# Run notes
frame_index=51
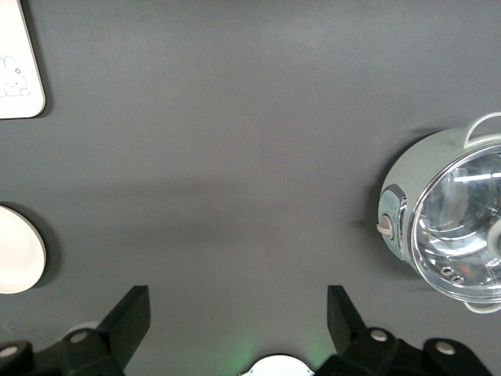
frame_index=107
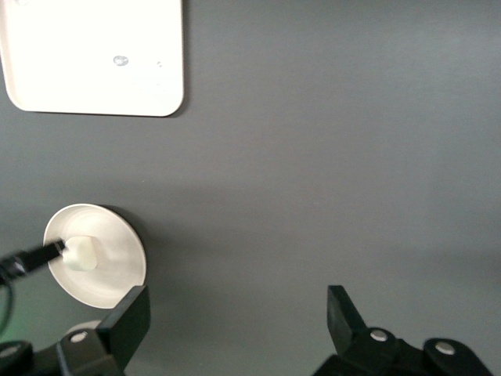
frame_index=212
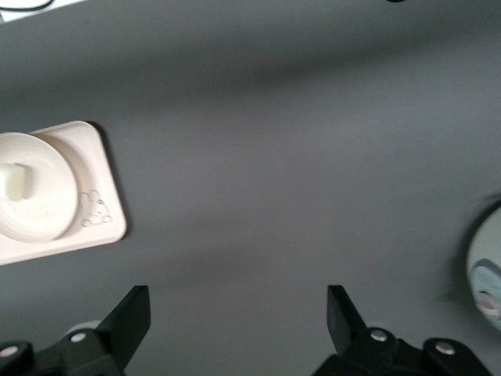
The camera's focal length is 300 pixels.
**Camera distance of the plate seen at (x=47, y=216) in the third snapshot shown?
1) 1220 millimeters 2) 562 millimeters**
2)

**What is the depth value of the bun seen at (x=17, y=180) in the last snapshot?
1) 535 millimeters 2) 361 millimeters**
1)

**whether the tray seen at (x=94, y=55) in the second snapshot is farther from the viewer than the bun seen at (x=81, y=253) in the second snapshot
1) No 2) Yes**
1)

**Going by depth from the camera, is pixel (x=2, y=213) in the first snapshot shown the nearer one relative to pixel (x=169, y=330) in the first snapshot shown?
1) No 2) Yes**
2)

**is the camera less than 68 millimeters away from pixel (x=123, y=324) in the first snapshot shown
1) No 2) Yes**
1)

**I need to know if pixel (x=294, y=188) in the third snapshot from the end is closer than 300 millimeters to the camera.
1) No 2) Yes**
1)

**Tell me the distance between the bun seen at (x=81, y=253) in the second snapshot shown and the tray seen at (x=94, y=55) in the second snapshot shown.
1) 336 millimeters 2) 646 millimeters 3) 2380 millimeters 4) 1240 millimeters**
1)

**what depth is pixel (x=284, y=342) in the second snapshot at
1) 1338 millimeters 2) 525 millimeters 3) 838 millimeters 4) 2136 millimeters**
2)

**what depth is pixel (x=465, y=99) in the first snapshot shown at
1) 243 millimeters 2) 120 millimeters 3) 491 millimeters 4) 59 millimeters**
3)

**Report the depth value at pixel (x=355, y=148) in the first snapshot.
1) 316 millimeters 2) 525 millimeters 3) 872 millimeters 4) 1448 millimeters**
2)

